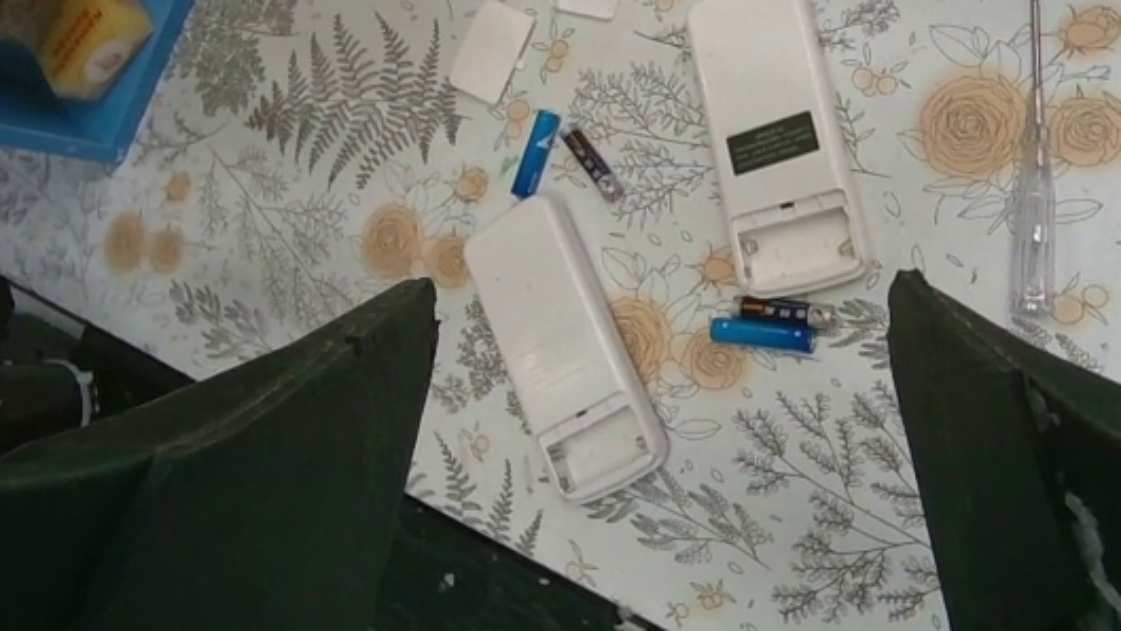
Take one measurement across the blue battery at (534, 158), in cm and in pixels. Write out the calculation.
Actual span: about 4.3 cm
Opposite edges: (521, 198), (551, 112)
Span in the image = sqrt((551 - 521)^2 + (198 - 112)^2) = 91 px
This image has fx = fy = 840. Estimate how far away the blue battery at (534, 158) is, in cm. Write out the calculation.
Distance from the camera = focal length * actual span / span in the image = 840 * 4.3 / 91 = 39.7 cm
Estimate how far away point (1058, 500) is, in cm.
8.5
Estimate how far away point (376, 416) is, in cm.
11.9
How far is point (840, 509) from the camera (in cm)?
32.6
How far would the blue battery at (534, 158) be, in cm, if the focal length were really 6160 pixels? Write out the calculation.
Distance from the camera = focal length * actual span / span in the image = 6160 * 4.3 / 91 = 291.1 cm
